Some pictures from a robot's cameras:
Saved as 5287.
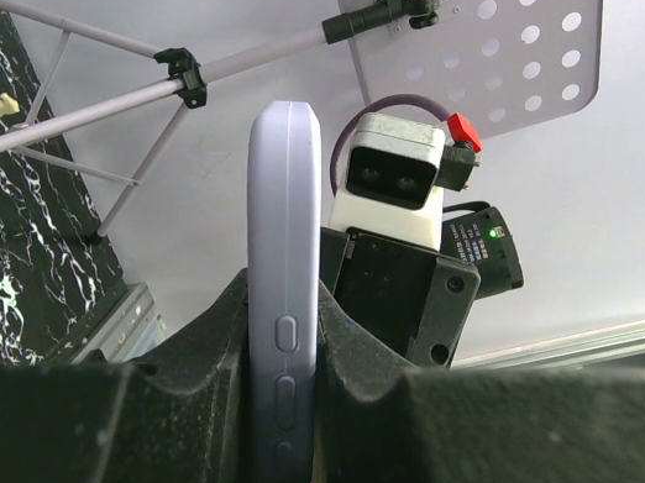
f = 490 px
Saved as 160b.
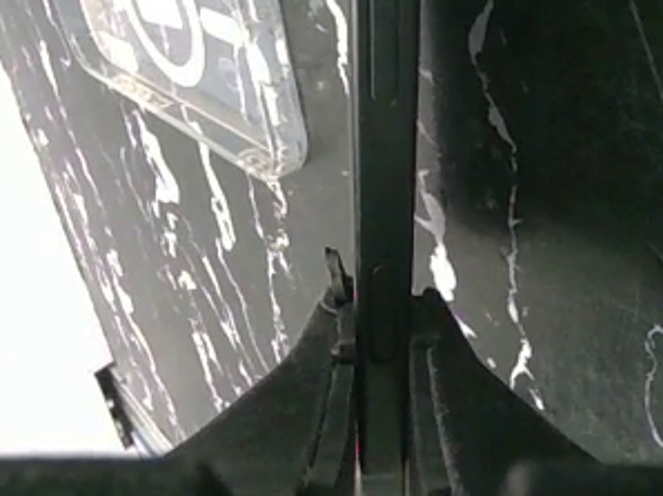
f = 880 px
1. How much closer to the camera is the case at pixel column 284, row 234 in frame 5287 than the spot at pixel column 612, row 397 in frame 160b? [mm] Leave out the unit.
91
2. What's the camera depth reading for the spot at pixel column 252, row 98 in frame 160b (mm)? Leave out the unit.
240
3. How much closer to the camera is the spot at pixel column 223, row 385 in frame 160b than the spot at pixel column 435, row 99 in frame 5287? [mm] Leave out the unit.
157
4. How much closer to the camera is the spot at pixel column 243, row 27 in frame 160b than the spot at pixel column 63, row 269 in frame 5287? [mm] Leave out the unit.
392
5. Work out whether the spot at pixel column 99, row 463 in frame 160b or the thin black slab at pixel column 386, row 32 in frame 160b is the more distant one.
thin black slab at pixel column 386, row 32 in frame 160b
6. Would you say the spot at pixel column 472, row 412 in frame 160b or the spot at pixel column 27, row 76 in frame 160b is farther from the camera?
spot at pixel column 27, row 76 in frame 160b
